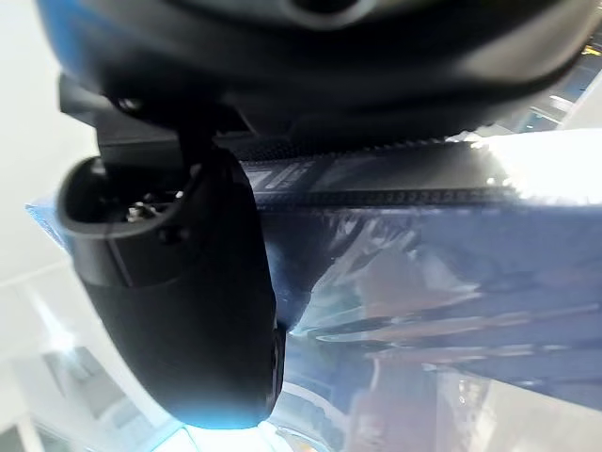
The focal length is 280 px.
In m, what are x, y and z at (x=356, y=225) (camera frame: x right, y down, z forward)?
(0.011, -0.001, 0.065)

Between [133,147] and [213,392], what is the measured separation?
0.056 meters

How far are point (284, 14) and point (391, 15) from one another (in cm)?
1.6

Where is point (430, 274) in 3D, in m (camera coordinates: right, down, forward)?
(0.029, 0.011, 0.067)

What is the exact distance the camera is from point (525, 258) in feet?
0.190

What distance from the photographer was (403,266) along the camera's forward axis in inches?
2.69

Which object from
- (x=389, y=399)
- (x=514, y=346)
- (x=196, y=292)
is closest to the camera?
(x=196, y=292)

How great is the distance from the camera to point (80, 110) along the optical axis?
0.049 meters

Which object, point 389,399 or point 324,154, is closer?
point 324,154

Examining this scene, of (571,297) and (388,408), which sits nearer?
(571,297)

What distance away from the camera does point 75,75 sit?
0.049 metres

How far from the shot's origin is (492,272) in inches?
2.45

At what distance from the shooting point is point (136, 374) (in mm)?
61

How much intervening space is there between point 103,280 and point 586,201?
0.290 feet

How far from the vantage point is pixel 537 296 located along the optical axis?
0.207 feet

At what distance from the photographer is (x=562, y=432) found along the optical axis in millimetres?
81

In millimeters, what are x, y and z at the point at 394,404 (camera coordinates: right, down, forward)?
(33, 65, 105)

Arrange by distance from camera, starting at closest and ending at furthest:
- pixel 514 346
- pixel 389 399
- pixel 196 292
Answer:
1. pixel 196 292
2. pixel 514 346
3. pixel 389 399

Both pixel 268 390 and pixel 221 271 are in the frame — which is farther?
pixel 268 390

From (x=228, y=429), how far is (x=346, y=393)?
0.056 meters

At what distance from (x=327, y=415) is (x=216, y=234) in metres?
0.115

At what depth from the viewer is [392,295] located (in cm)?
7.5

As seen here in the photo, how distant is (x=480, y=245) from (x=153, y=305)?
64 mm
